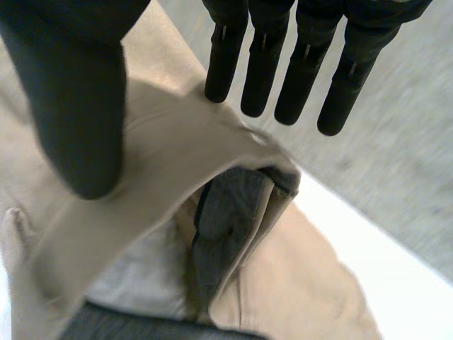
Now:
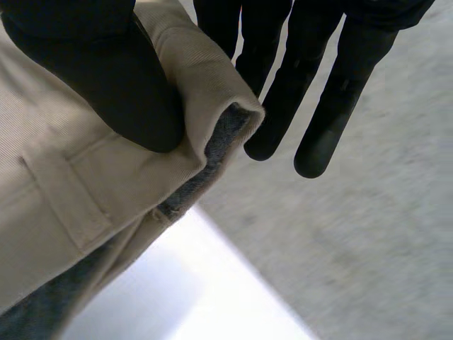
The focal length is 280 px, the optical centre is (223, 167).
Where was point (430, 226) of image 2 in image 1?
out of view
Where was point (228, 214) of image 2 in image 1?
[323, 162]
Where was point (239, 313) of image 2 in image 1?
[361, 240]
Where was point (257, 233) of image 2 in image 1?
[355, 175]
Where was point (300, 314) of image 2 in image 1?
[407, 245]
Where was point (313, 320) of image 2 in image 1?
[421, 249]
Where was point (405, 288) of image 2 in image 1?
out of view
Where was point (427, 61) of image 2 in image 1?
out of view
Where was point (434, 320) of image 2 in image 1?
out of view
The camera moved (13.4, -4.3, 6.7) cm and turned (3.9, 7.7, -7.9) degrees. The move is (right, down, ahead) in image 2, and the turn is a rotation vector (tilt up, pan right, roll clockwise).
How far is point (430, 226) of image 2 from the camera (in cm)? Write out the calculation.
Match in image 1: out of view, so can't triangulate
Depth ≈ 49.2 cm
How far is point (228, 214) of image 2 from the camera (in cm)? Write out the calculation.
Match in image 1: (323, 162)
Lens distortion: small
Corrected for the turn = (323, 162) rotated by (-3.9, -7.7, 7.9) degrees = (281, 192)
Disparity in x = 281 − 228 = 53 px
Pixels from centre = 281 − 223 = 58 px
Depth = (focal length × move right − pixels from centre × move ahead) ÷ disparity = (280 × 13.4 − 58 × 6.7) ÷ 53 = (3752 − 388.6) ÷ 53 = 3363.4 ÷ 53 = 63.5 cm
